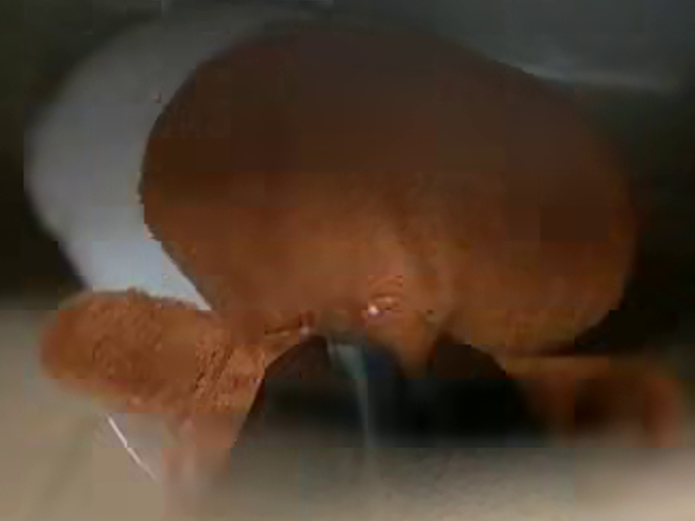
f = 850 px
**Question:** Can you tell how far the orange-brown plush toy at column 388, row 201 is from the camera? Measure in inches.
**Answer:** 4.7 in

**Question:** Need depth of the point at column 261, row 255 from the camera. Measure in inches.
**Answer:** 4.6 in

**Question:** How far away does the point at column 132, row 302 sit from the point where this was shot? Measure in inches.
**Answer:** 4.6 in

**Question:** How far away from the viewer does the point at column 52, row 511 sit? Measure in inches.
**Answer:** 4.5 in

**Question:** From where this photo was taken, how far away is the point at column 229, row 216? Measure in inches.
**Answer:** 4.8 in

